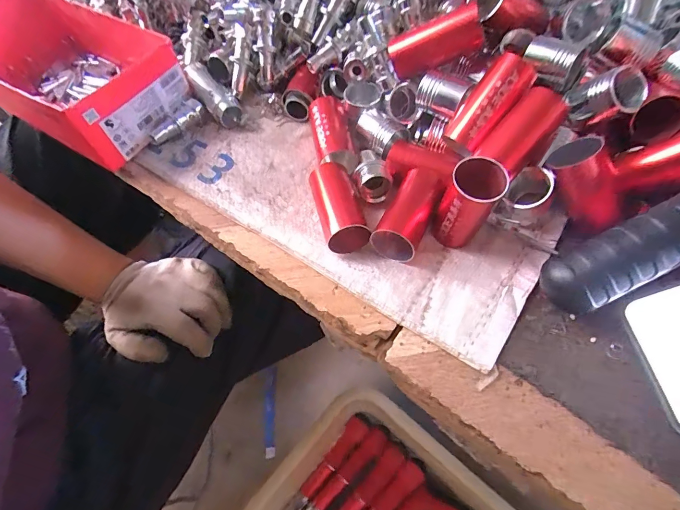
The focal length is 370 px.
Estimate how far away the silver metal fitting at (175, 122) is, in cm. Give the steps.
Edges: (200, 102), (157, 145)
Actual size: about 5.2 cm
Size in pixels = sqrt((200 - 157)^2 + (145 - 102)^2) = 61 px
Distance = focal length * actual size / size in pixels = 370 * 5.2 / 61 = 31.5 cm
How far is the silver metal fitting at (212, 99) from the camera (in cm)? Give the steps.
Edges: (186, 65), (238, 126)
Actual size: about 7.1 cm
Size in pixels = sqrt((238 - 186)^2 + (126 - 65)^2) = 80 px
Distance = focal length * actual size / size in pixels = 370 * 7.1 / 80 = 32.8 cm
